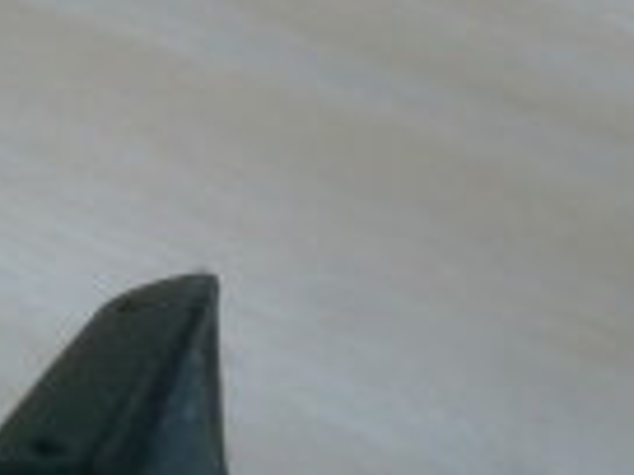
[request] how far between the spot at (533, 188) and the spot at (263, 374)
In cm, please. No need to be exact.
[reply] Around 5 centimetres.
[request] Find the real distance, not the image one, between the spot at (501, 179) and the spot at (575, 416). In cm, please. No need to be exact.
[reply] Around 4 centimetres.
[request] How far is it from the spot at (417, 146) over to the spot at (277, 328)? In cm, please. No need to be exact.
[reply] Around 4 centimetres.
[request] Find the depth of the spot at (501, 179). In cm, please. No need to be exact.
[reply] Around 16 centimetres.
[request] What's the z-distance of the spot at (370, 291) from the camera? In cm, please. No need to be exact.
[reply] Around 15 centimetres.
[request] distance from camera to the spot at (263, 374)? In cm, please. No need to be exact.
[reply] Around 15 centimetres.
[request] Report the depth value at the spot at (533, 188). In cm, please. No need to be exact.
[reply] Around 16 centimetres.
